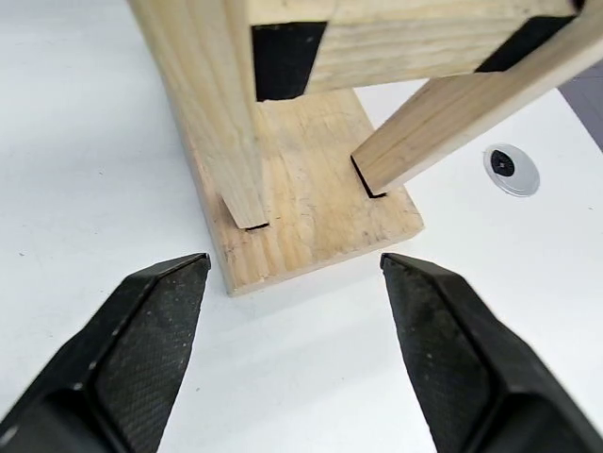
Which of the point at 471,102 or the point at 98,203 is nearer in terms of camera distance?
the point at 471,102

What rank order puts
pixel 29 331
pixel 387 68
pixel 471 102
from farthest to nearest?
pixel 29 331 → pixel 471 102 → pixel 387 68

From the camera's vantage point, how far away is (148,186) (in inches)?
7.70

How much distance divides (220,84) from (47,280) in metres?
0.171

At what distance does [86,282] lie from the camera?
0.168 metres

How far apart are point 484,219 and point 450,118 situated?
159mm

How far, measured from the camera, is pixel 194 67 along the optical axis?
0.057 meters

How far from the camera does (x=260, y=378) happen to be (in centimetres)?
17.1

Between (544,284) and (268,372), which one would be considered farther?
(544,284)

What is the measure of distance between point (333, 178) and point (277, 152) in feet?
0.140

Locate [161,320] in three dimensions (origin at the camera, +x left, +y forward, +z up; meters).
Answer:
(0.033, 0.070, -0.019)

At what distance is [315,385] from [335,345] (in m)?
0.027

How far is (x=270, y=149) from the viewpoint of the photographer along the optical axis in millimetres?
198

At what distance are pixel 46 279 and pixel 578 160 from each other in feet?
1.556

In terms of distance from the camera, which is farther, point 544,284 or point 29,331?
point 544,284

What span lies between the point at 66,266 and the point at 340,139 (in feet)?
0.640

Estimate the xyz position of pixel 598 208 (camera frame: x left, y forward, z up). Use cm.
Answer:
(-29.9, 28.1, 3.6)

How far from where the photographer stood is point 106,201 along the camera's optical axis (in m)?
0.186

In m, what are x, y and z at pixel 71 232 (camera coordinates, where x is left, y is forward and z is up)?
(0.138, 0.175, 0.007)

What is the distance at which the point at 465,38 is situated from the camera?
72 mm

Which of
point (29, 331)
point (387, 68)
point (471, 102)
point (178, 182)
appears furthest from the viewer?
point (178, 182)

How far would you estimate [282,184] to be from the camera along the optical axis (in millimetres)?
189

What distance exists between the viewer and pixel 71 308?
0.529 feet
